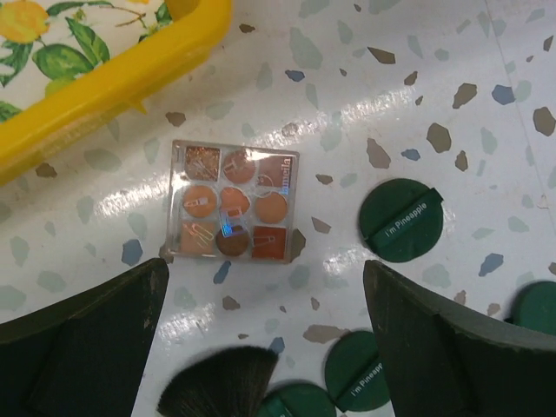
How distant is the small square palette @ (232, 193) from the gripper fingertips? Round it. About 0.06 m.
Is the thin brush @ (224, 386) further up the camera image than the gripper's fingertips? No.
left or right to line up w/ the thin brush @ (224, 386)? Left.
